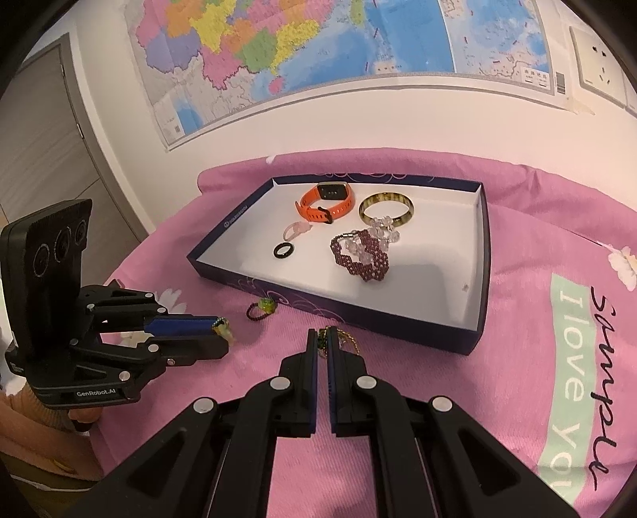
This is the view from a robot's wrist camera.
the depth at the surface at <251, 83>, in centimetres? Depth: 32.4 centimeters.
the depth at the surface at <360, 259>, in centimetres? Depth: 20.7 centimeters.
the depth at the surface at <245, 256>, in centimetres? Depth: 27.5 centimeters.
the depth at the surface at <233, 330>, in centimetres? Depth: 20.6 centimeters.
the depth at the surface at <250, 221>, in centimetres? Depth: 31.5 centimeters.
